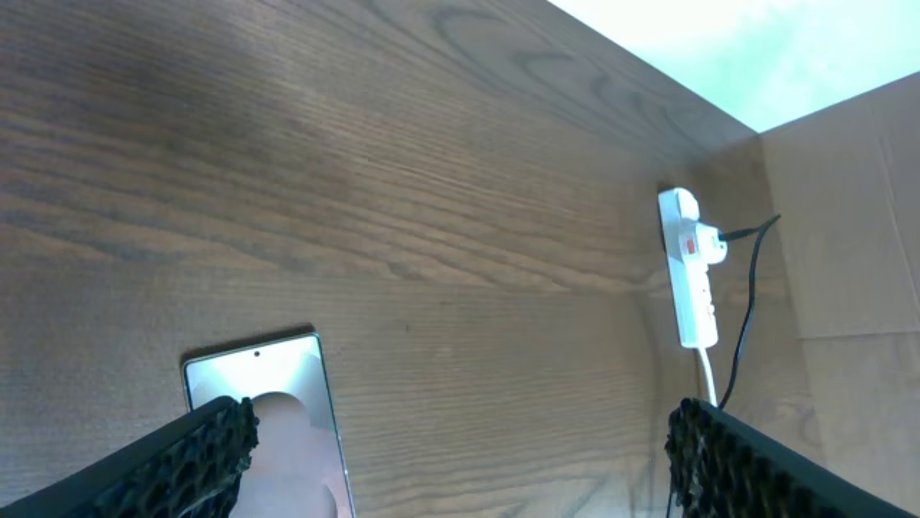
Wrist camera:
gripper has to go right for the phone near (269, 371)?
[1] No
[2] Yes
[1] No
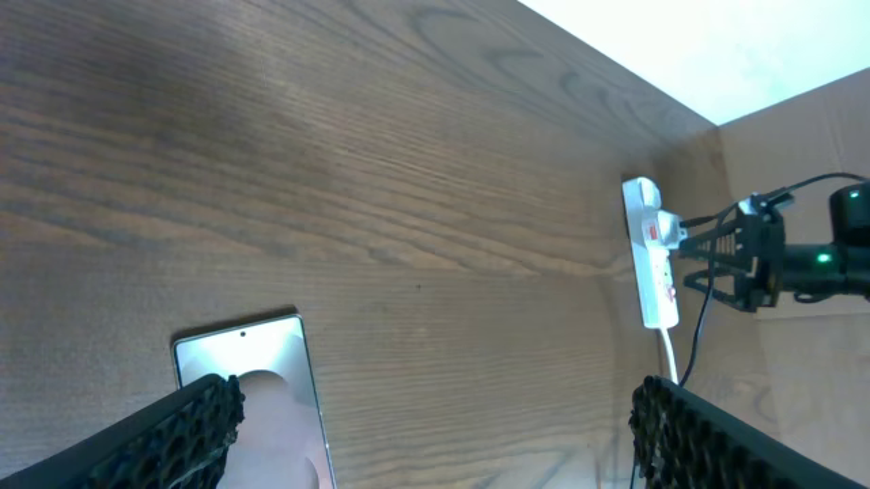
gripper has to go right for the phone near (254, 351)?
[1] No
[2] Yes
[1] No
